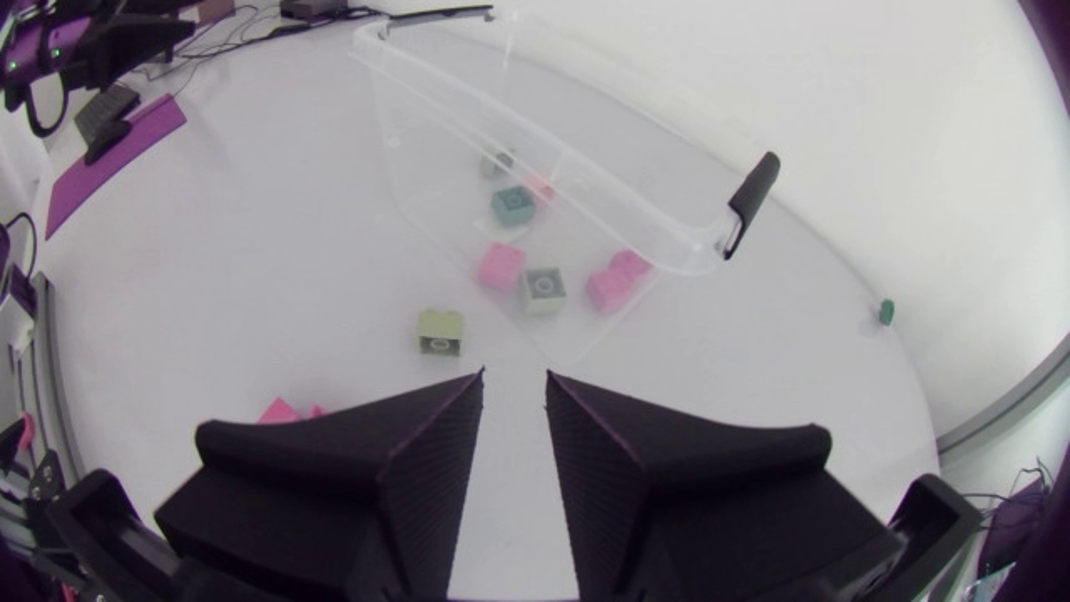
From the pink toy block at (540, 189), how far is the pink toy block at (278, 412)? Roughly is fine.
206 mm
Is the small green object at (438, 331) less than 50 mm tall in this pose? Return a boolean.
true
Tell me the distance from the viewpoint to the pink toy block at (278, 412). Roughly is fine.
196 mm
